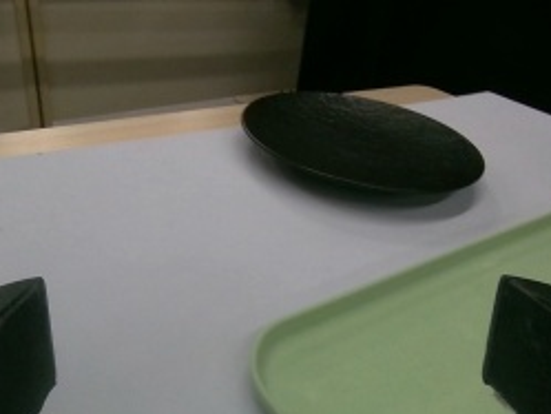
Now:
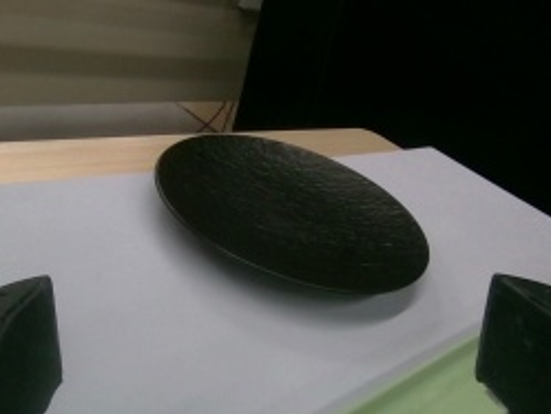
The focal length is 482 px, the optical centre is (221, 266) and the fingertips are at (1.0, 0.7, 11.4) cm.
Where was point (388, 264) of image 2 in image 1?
[446, 176]
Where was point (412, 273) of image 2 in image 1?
[468, 179]
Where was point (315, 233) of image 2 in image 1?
[380, 160]
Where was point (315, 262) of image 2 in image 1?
[382, 178]
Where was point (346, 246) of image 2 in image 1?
[408, 167]
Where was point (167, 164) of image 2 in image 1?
[249, 116]
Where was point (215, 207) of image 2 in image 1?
[293, 144]
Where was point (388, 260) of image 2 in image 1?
[446, 173]
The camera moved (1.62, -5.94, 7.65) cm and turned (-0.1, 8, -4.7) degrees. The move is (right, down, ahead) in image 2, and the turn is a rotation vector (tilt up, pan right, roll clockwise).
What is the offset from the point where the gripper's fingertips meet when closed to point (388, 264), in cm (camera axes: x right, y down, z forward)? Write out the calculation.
Same point in image 1: (446, 176)
Lens distortion: small
Without the rotation = (446, 176) rotated by (0.1, -8, 4.7) degrees = (375, 195)
Parallax in y = 195 - 264 = -69 px
Pixels from centre = 195 - 266 = -71 px
Depth = (focal length · move down - pixels from centre · move ahead) / parallax = (482 · (-5.94) - (-71) · 7.65) / (-69) = (-2863.08 - (-543.15)) / (-69) = -2319.93 / (-69) = 33.6 cm
Right of the camera = (x - centre x) · depth / focal length = (388 - 221) · 33.6 / 482 = 11.6 cm
Down from the camera = (y - centre y) · depth / focal length = (264 - 266) · 33.6 / 482 = -0.1 cm
From the fingertips = (right, down, depth) - fingertips = (11.6, -0.1, 33.6) - (1.0, 0.7, 11.4) = (10.6, -0.8, 22.2) cm
Would the fingertips close on that exact spot? no
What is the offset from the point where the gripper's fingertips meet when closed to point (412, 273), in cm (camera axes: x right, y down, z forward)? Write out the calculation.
Same point in image 1: (468, 179)
Lens distortion: small
Without the rotation = (468, 179) rotated by (0.1, -8, 4.7) degrees = (394, 200)
Parallax in y = 200 - 273 = -73 px
Pixels from centre = 200 - 266 = -66 px
Depth = (focal length · move down - pixels from centre · move ahead) / parallax = (482 · (-5.94) - (-66) · 7.65) / (-73) = (-2863.08 - (-504.9)) / (-73) = -2358.18 / (-73) = 32.3 cm
Right of the camera = (x - centre x) · depth / focal length = (412 - 221) · 32.3 / 482 = 12.8 cm
Down from the camera = (y - centre y) · depth / focal length = (273 - 266) · 32.3 / 482 = 0.5 cm
From the fingertips = (right, down, depth) - fingertips = (12.8, 0.5, 32.3) - (1.0, 0.7, 11.4) = (11.8, -0.2, 20.9) cm
Would the fingertips close on that exact spot? no
